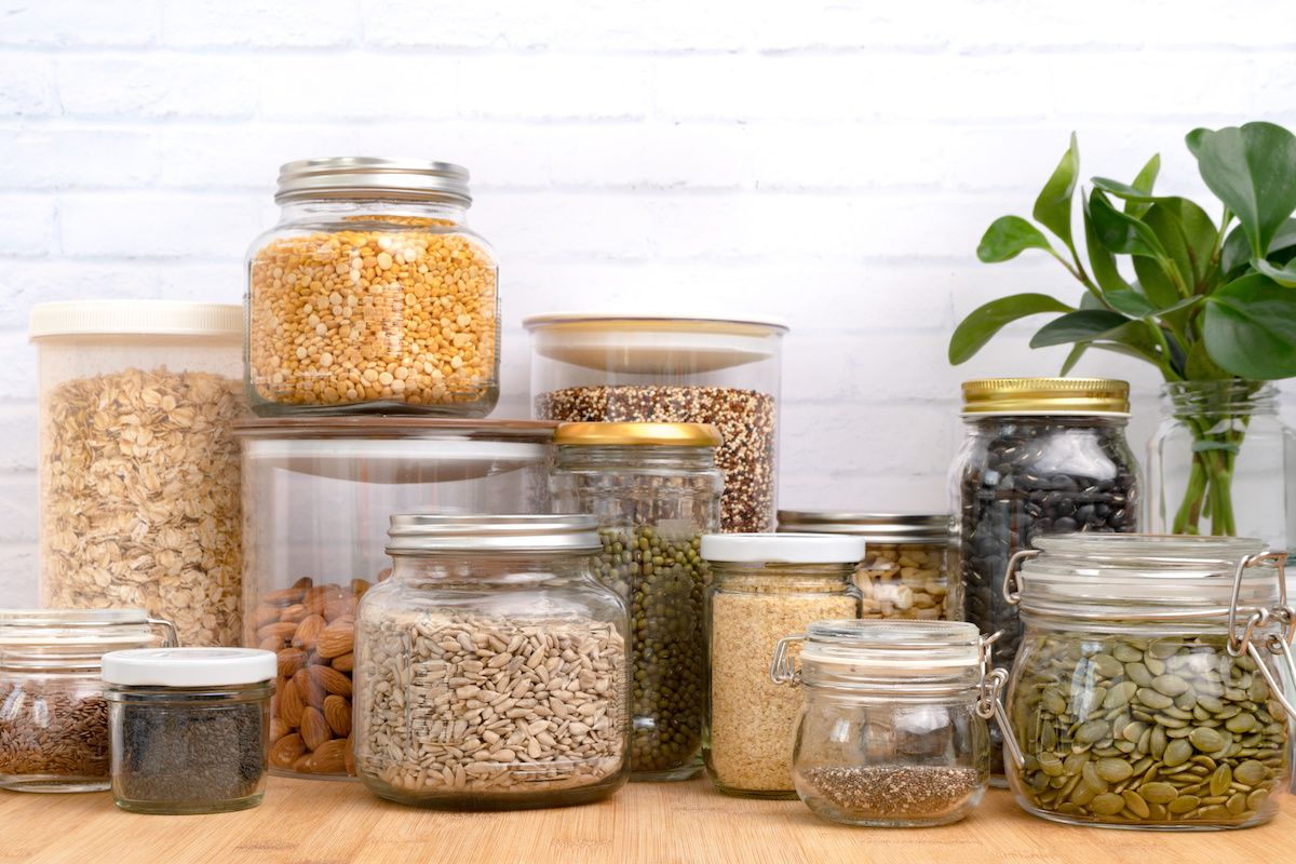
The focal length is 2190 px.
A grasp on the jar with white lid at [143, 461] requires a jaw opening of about 9.0 centimetres.
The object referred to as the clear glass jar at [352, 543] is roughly 17.2 centimetres long.
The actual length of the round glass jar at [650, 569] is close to 15.8 centimetres.
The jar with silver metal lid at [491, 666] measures 11.8 centimetres across.
